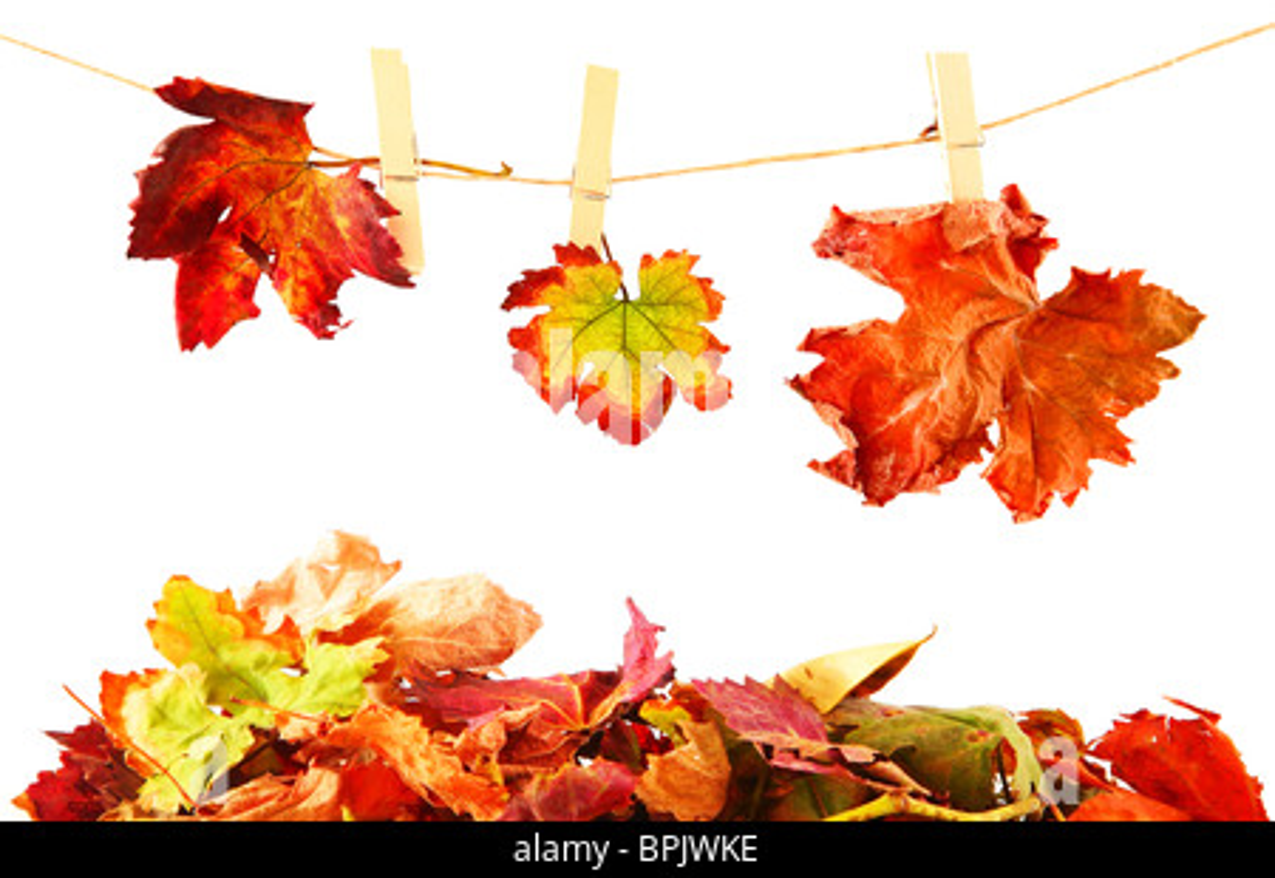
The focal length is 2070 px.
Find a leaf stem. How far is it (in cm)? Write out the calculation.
Pixel: (936, 811)
Endpoints: (828, 817), (1038, 811)
Size in pixels = √((1038 - 828)² + (817 - 811)²) = 210 px
Real size ≈ 5.8 cm
Depth = focal length × real size / size in pixels = 2070 × 5.8 / 210 = 57.2 cm
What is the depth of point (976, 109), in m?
0.701
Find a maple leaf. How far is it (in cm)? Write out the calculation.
Pixel: (984, 355)
Endpoints: (803, 346), (1177, 369)
Size in pixels = √((1177 - 803)² + (369 - 346)²) = 375 px
Real size ≈ 12.2 cm
Depth = focal length × real size / size in pixels = 2070 × 12.2 / 375 = 67.3 cm
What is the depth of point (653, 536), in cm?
74.2
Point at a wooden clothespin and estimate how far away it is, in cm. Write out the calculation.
Pixel: (398, 154)
Endpoints: (386, 49), (412, 273)
Size in pixels = √((412 - 386)² + (273 - 49)²) = 226 px
Real size ≈ 7.7 cm
Depth = focal length × real size / size in pixels = 2070 × 7.7 / 226 = 70.5 cm
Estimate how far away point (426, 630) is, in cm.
67.7
